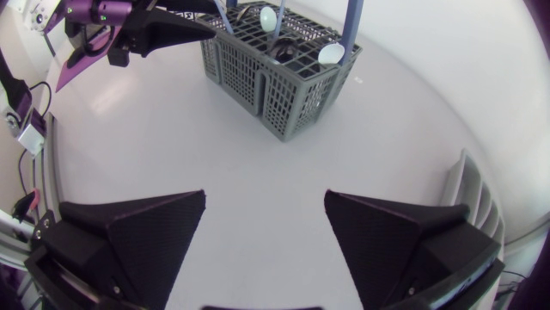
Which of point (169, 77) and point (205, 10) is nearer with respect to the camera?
point (205, 10)

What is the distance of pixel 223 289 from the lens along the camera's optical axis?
175 mm

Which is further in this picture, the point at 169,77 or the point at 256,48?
the point at 169,77

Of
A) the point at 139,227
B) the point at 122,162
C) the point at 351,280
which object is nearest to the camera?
the point at 139,227

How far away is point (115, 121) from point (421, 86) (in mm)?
759

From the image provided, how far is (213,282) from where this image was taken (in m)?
0.18

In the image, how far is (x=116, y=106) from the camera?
0.966ft

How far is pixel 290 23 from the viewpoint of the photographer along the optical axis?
266 millimetres

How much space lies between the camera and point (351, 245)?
0.07 metres

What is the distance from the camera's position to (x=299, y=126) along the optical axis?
268 mm

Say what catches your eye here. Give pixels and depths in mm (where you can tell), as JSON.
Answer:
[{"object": "tray", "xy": [468, 200]}, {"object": "basket", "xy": [275, 65], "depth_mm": 192}]

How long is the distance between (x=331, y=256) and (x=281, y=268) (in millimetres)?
63

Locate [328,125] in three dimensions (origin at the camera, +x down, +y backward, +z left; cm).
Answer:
(-3.2, -30.7, -10.0)

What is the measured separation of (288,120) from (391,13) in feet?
1.78

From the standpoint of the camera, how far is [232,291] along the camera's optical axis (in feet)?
0.57

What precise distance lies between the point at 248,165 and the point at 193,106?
141mm

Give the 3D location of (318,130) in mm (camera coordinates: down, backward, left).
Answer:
(-23, -300, -81)

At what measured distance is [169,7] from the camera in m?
0.18
